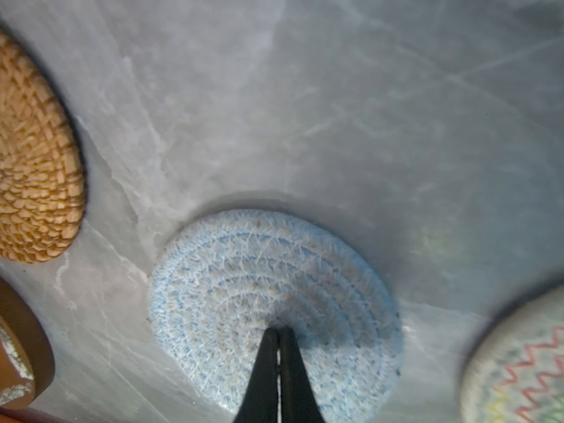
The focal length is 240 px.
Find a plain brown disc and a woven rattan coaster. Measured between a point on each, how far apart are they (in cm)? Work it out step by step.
Plain brown disc: at (2, 356), depth ≈ 14.4 cm
Woven rattan coaster: at (19, 198), depth ≈ 11.0 cm
Offset in the image plane ≈ 10.1 cm
Depth offset = 14.4 - 11.0 = 3.4 cm
Total distance = √(offset in the image plane² + depth offset²) = √(10.1² + 3.4²) = 10.7 cm
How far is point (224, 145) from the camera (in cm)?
8.5
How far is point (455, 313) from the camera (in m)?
0.08
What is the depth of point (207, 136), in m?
0.09
